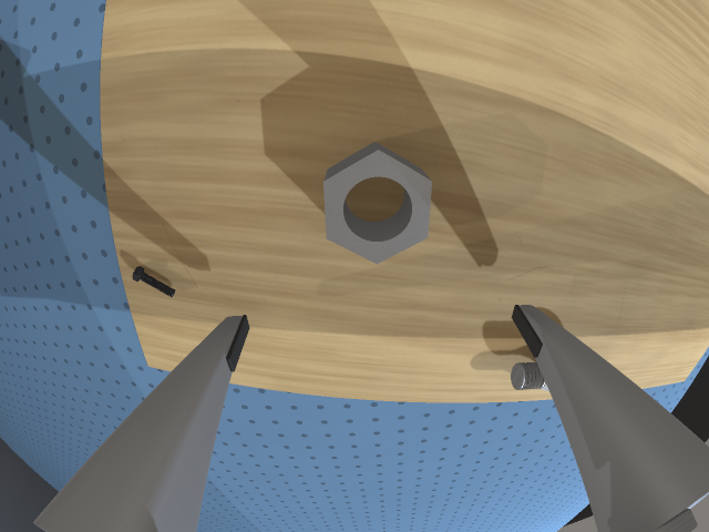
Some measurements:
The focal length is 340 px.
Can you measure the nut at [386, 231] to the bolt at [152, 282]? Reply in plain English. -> I'd say 101 millimeters.
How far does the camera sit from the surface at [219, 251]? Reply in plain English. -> It's 127 millimeters away.
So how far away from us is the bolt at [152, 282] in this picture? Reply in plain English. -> The camera is 129 millimeters from the bolt at [152, 282].
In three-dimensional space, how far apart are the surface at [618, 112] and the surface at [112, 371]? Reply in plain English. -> About 294 millimeters.
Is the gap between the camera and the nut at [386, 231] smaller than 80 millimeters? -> No
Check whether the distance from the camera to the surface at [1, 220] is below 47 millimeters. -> No
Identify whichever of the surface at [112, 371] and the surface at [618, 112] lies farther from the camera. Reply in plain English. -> The surface at [112, 371] lies farther out.
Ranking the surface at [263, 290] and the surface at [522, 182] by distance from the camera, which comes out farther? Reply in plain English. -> the surface at [263, 290]
